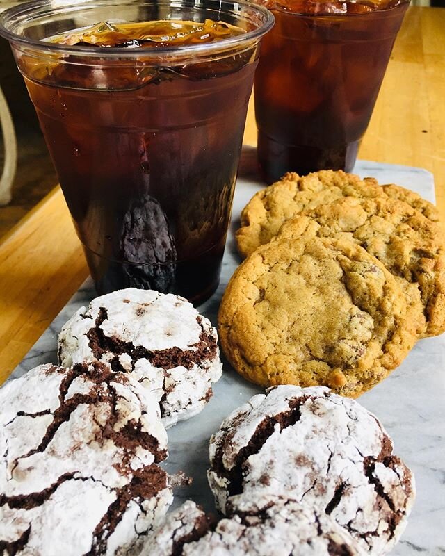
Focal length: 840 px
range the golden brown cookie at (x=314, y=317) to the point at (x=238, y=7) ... 5.4 in
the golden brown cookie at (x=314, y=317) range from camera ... 13.9 in
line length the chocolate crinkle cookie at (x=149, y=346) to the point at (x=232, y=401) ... 1.8 in
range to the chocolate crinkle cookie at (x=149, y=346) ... 12.9 in
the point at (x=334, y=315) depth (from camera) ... 13.8 in
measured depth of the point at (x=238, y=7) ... 14.2 in
